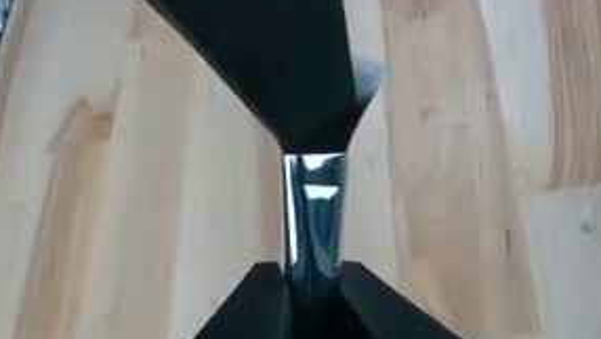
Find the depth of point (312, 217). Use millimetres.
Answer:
~94mm.
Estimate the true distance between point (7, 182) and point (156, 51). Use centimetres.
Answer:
~10.1cm.
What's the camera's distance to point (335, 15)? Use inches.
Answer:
~3.4in.
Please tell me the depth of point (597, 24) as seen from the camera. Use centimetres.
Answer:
~26.3cm.
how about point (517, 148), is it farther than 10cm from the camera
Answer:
Yep.
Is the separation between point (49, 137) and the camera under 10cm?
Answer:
Nope.
